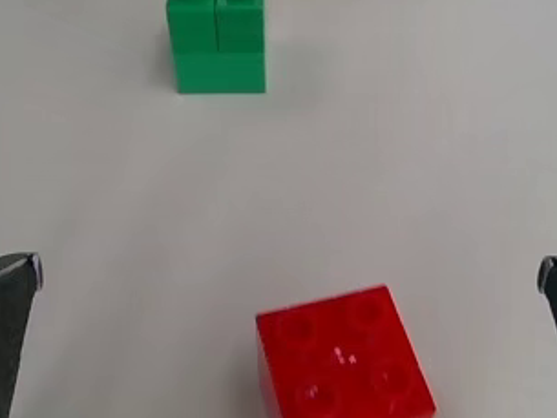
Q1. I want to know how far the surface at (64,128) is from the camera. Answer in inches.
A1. Approx. 9.6 in.

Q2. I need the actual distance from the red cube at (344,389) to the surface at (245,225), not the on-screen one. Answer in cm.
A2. Approx. 8.0 cm.

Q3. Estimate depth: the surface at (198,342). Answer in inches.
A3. Approx. 7.6 in.

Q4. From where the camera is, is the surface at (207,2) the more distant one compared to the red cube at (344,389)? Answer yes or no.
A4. Yes.

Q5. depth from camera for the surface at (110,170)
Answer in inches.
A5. Approx. 9.1 in.

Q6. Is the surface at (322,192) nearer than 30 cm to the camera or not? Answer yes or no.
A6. Yes.

